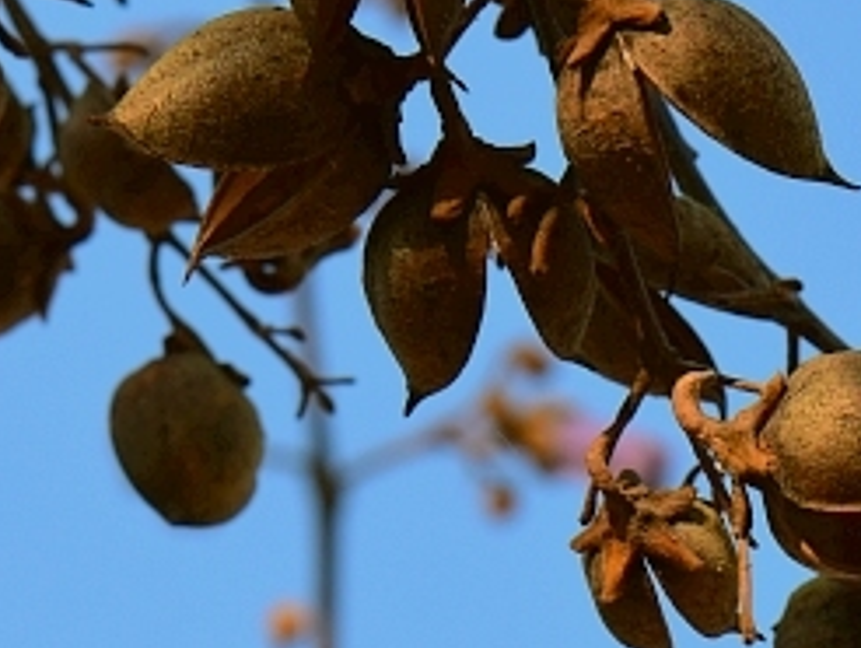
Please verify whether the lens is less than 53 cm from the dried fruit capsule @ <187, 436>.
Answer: no
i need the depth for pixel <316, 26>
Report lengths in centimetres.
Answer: about 54.0 cm
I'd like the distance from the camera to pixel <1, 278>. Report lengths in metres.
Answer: about 0.701 m
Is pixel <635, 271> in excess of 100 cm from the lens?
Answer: no
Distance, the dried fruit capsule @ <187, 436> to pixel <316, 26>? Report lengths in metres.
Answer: about 0.149 m
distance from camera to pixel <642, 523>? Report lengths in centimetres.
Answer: about 54.5 cm
